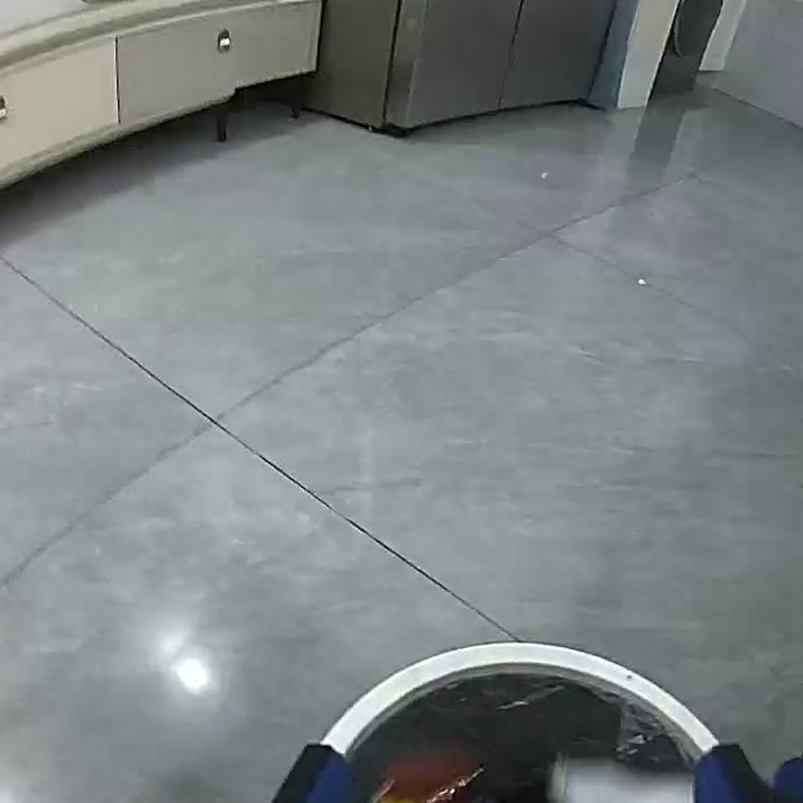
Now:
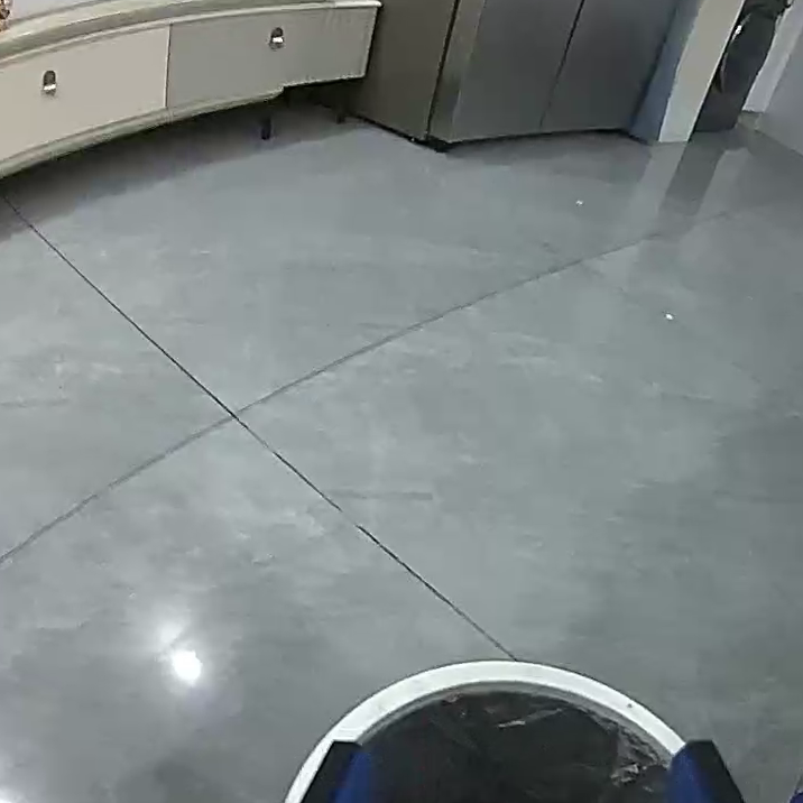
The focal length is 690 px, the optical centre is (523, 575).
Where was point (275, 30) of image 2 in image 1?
[221, 33]
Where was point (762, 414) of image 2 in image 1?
[744, 371]
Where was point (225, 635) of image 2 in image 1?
[227, 640]
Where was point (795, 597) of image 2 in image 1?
[792, 552]
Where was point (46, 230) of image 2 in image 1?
[10, 255]
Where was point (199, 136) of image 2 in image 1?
[156, 145]
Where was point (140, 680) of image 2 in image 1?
[146, 694]
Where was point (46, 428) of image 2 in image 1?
[30, 453]
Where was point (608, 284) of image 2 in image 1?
[579, 254]
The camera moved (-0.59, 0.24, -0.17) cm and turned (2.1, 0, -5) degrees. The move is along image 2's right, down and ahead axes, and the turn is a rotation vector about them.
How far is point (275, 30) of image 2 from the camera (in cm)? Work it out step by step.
Match in image 1: (221, 33)
Lens distortion: too large to triangulate
Depth by eye ≈ 115.2 cm
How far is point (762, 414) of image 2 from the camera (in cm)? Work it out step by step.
Match in image 1: (744, 371)
Lens distortion: too large to triangulate
Depth by eye ≈ 113.6 cm
